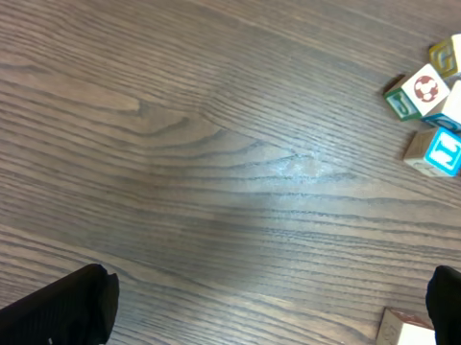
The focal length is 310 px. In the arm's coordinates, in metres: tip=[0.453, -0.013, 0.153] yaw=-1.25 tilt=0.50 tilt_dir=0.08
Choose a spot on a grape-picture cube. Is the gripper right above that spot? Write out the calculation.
Grape-picture cube: at (421, 90)
Where the gripper would land: (233, 219)
Error right in the image ~ 0.143 m
Error up in the image ~ 0.105 m
Image right, in the arm's axes = (cos(yaw), sin(yaw)) = (cos(-1.25), sin(-1.25)) = (0.315, -0.949)
Image up, in the arm's axes = (-sin(yaw), cos(yaw)) = (0.949, 0.315)
Move = error right * image right + error up * image up = 0.143 * (0.315, -0.949) + 0.105 * (0.949, 0.315) = (0.145, -0.103) m
New position = tip + move = (0.453, -0.013) + (0.145, -0.103) = (0.598, -0.116) m
Distance to move = sqrt(0.145**2 + (-0.103)**2) = 0.178 m
Lined up (within 0.02 m)? 0.178 >= 0.02, so no
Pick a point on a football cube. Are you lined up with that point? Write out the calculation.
Football cube: at (459, 56)
Where the gripper would land: (233, 219)
Error right in the image ~ 0.177 m
Error up in the image ~ 0.135 m
Image right, in the arm's axes = (cos(yaw), sin(yaw)) = (cos(-1.25), sin(-1.25)) = (0.315, -0.949)
Image up, in the arm's axes = (-sin(yaw), cos(yaw)) = (0.949, 0.315)
Move = error right * image right + error up * image up = 0.177 * (0.315, -0.949) + 0.135 * (0.949, 0.315) = (0.184, -0.125) m
New position = tip + move = (0.453, -0.013) + (0.184, -0.125) = (0.637, -0.138) m
Distance to move = sqrt(0.184**2 + (-0.125)**2) = 0.222 m
Lined up (within 0.02 m)? 0.222 >= 0.02, so no
